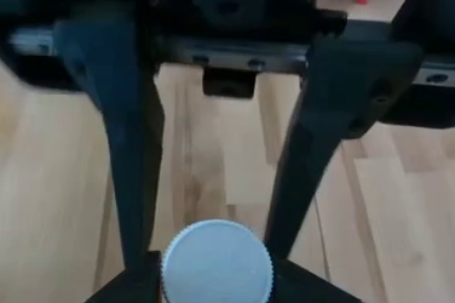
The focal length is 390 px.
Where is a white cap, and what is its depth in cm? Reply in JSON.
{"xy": [217, 263], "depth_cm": 9.0}
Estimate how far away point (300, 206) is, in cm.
11.7
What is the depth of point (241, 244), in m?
0.090
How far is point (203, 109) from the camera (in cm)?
46.6
